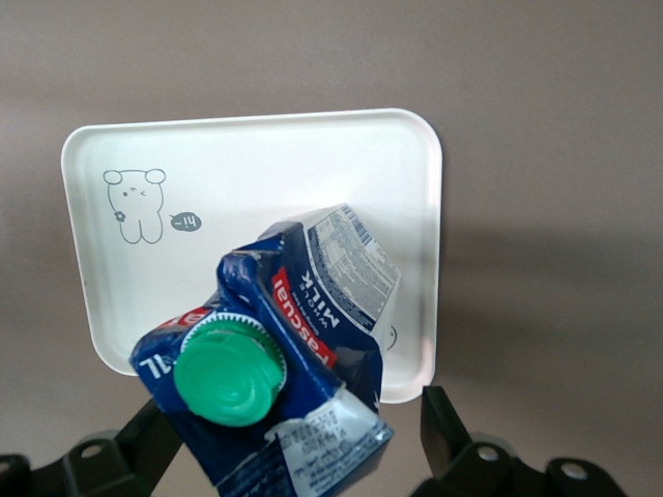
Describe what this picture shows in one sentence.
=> A blue milk carton with a green cap is held between black gripper fingers above a white tray decorated with a simple cartoon animal.
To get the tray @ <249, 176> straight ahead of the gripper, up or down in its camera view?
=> Judging by the wrist camera, the tool tip reaches alignment with the tray @ <249, 176> by moving up.
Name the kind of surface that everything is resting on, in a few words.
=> A plain, greyish-brown flat surface.
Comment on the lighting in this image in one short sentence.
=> The lighting is soft and somewhat dim, with a faint shadow on the right side.
